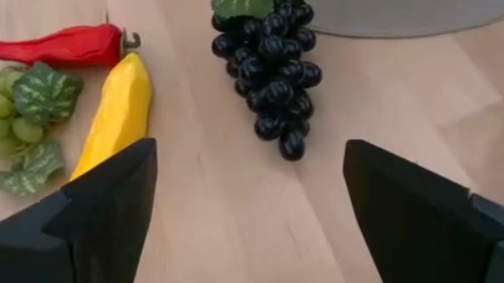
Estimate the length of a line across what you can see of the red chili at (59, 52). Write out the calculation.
Physical size ~ 2.8 cm
Edges: (59, 31), (59, 66)
Apparent size = 66 - 31 = 35 px
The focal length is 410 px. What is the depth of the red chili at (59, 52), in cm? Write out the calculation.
Distance = focal length * physical size / apparent size = 410 * 2.8 / 35 = 32.8 cm
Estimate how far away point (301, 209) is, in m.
0.25
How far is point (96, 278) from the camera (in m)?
0.07
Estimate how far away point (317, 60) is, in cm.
29.9
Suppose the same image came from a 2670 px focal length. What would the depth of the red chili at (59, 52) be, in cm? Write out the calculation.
Distance = focal length * physical size / apparent size = 2670 * 2.8 / 35 = 213.6 cm
